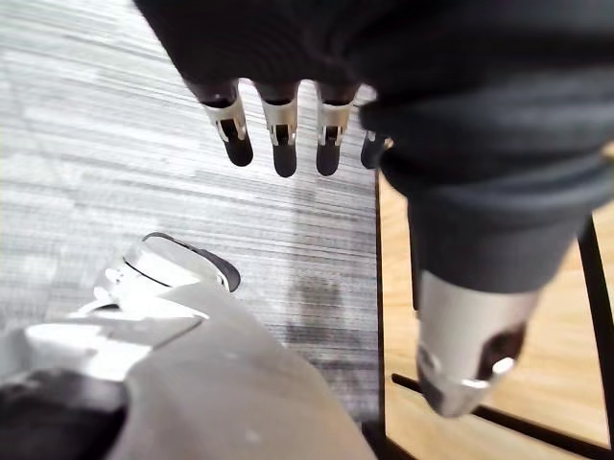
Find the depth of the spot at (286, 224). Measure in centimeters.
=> approx. 69.1cm
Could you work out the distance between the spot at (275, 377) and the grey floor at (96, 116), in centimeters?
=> approx. 72.8cm
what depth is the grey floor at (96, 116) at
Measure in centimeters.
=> approx. 62.7cm
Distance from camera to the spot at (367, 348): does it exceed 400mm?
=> yes
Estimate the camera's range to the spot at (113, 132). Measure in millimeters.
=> approx. 628mm
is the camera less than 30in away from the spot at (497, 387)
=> yes
